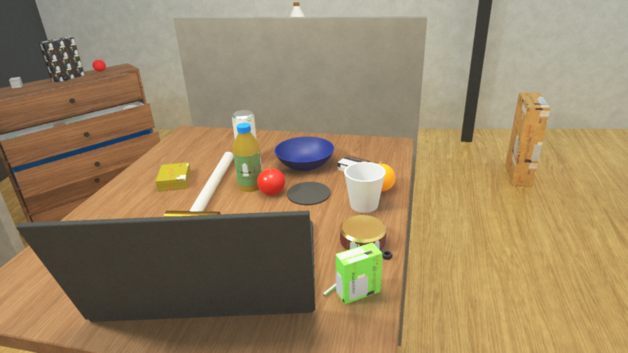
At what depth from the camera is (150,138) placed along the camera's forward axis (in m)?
2.557

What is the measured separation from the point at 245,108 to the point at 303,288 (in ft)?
2.916

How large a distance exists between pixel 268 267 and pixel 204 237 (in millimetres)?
100

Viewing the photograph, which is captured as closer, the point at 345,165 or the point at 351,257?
the point at 351,257

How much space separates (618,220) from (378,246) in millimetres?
2271

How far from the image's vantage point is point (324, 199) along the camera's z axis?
0.966m

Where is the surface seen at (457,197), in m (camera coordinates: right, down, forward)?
(0.877, 0.127, 2.724)

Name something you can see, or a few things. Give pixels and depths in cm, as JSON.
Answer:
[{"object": "can", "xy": [362, 232], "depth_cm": 80.3}, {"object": "coaster", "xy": [308, 193], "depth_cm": 99.0}, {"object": "bottle", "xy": [247, 158], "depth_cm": 97.3}, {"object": "cup", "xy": [364, 190], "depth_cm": 88.5}]

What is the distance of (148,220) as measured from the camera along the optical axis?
1.746ft

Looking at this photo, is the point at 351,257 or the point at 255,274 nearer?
the point at 255,274

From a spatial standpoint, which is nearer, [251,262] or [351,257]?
[251,262]

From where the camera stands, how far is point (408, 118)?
131.1 cm

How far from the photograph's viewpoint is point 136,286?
0.622 meters

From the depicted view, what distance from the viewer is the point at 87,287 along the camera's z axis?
0.621 m

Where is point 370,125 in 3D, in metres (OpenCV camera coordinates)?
(0.171, -0.154, 1.349)

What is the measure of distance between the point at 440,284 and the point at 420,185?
3.019ft

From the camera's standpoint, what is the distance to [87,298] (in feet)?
2.097

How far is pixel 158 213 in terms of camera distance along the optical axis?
0.948m
